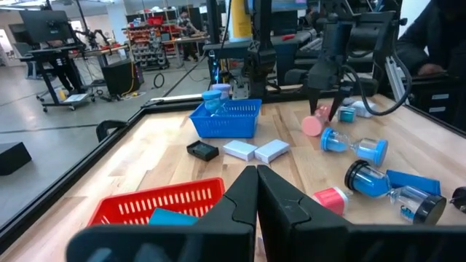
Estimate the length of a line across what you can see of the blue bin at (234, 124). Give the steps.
Real size ~ 14.7 cm
Opposite edges: (191, 118), (257, 118)
Apparent size = 257 - 191 = 66 px
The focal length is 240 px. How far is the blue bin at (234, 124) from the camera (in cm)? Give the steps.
Depth = focal length * real size / apparent size = 240 * 14.7 / 66 = 53.5 cm
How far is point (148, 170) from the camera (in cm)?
44.6
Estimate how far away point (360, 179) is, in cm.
31.7
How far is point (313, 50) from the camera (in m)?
0.96
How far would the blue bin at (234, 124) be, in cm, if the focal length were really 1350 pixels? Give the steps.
Depth = focal length * real size / apparent size = 1350 * 14.7 / 66 = 300.7 cm
